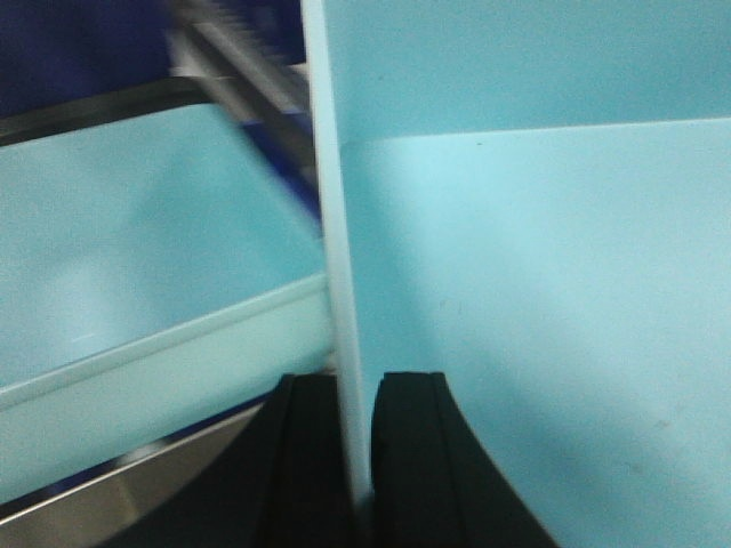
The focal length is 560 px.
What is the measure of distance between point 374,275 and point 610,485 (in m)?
0.100

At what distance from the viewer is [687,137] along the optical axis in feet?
0.778

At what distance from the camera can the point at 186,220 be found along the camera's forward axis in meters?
0.487

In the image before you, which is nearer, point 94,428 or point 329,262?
point 329,262

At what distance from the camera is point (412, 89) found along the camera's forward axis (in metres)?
0.219

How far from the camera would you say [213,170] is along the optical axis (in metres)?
0.490

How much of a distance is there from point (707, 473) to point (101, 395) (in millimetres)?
247

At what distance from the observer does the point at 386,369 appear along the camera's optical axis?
18.7 centimetres

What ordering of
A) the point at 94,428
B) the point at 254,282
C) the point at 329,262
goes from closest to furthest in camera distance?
the point at 329,262 < the point at 94,428 < the point at 254,282

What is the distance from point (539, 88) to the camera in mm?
226

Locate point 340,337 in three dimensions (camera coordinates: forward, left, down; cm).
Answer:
(12.2, 0.2, 1.9)

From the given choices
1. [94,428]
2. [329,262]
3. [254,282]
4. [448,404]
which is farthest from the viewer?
[254,282]

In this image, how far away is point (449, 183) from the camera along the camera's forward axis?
226 millimetres

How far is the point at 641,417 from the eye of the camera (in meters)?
0.186

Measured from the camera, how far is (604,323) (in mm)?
201

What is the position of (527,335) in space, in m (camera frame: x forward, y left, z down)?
(0.199, -0.062, 0.030)

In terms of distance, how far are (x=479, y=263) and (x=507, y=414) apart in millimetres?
55

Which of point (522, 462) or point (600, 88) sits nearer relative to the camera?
point (522, 462)

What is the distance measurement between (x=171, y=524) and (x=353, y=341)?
0.196 ft

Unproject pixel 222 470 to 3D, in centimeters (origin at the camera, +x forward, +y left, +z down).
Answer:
(7.7, 1.7, 3.0)

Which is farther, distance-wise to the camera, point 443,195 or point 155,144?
point 155,144

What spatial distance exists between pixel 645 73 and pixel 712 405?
0.127m
